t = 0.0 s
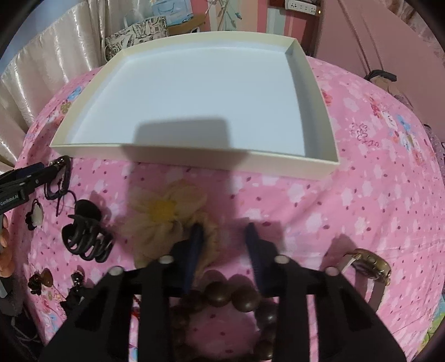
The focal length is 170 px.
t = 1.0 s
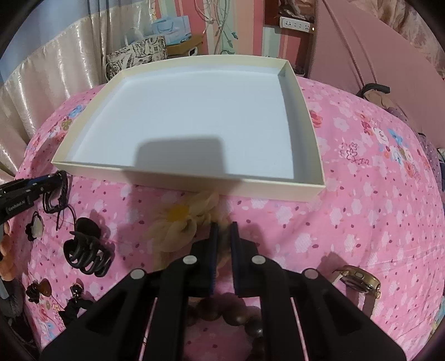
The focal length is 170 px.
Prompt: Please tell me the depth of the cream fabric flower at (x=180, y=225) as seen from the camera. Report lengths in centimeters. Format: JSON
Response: {"answer_cm": 11}

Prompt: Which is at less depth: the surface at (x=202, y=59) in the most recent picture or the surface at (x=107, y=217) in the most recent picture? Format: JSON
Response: {"answer": "surface at (x=107, y=217) in the most recent picture"}

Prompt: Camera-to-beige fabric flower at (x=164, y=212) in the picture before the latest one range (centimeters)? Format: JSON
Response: {"answer_cm": 13}

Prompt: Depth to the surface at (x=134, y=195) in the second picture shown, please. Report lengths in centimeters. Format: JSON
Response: {"answer_cm": 15}

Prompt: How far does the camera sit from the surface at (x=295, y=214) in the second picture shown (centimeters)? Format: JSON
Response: {"answer_cm": 14}

